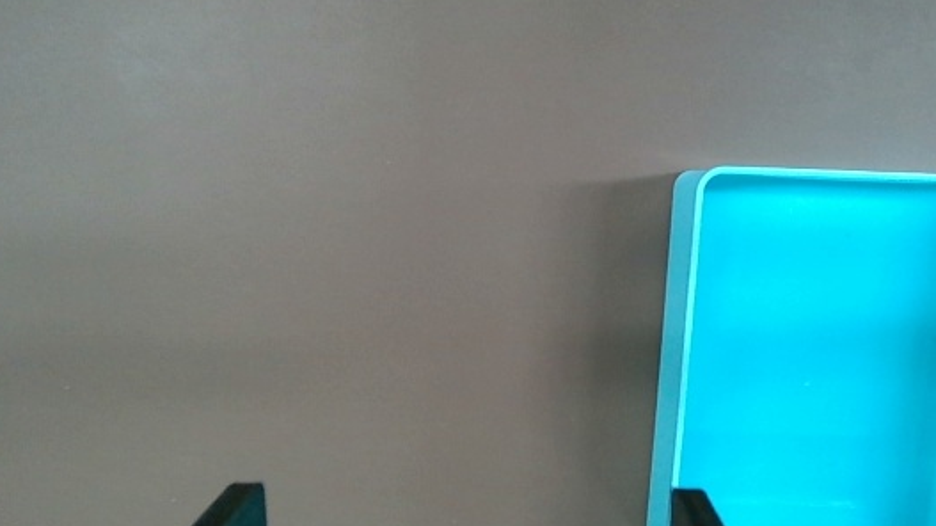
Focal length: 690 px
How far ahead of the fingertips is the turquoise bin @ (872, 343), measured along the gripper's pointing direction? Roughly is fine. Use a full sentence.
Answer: Along the tool axis, the turquoise bin @ (872, 343) sits beyond the tool tip by 0.34 meters.
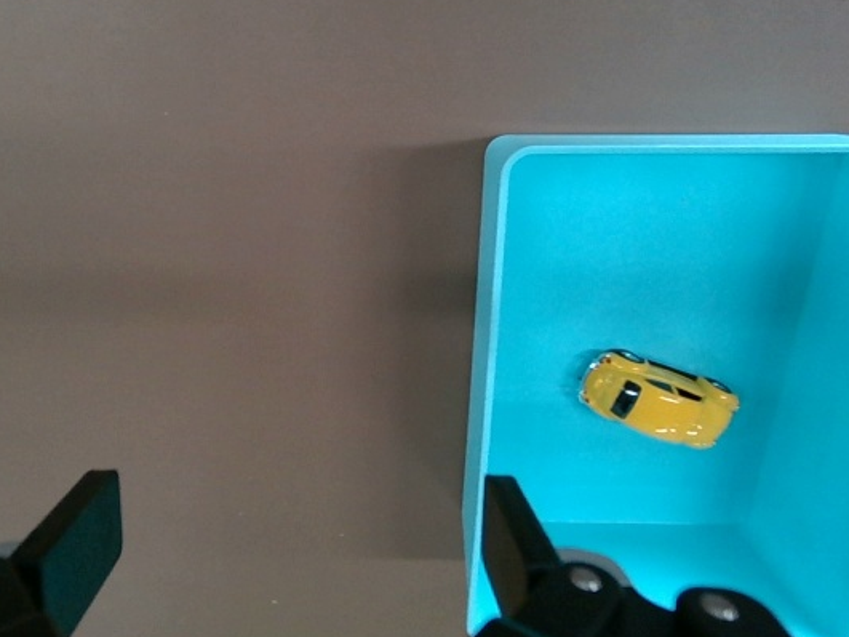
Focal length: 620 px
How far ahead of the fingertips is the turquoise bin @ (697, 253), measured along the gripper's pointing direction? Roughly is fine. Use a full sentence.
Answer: Along the tool axis, the turquoise bin @ (697, 253) sits beyond the tool tip by 0.24 meters.
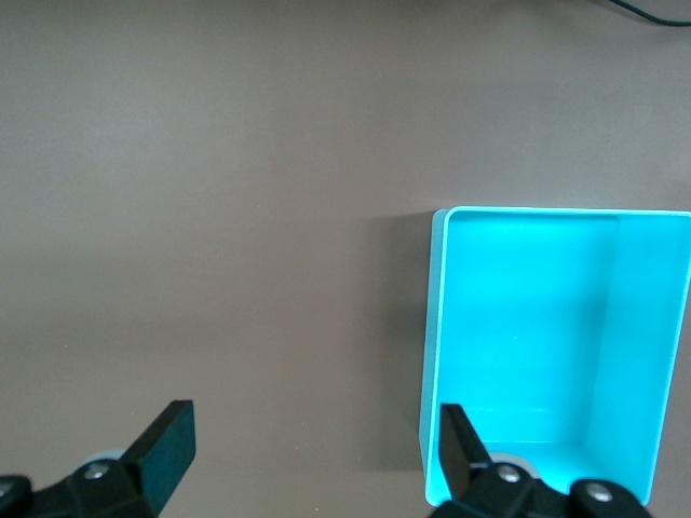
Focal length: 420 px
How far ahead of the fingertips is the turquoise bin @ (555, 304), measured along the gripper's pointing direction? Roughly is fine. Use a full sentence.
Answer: Along the tool axis, the turquoise bin @ (555, 304) sits beyond the tool tip by 0.34 meters.
